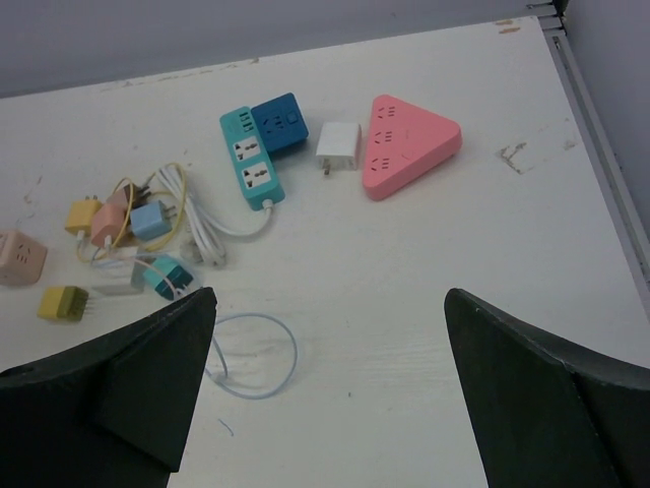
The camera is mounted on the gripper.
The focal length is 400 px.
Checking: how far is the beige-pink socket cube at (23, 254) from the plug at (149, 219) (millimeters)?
~173 mm
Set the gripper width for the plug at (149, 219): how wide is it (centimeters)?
~5.3 cm
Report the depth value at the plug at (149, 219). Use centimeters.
~51.8 cm
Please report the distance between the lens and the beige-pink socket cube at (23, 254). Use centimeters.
~51.7 cm
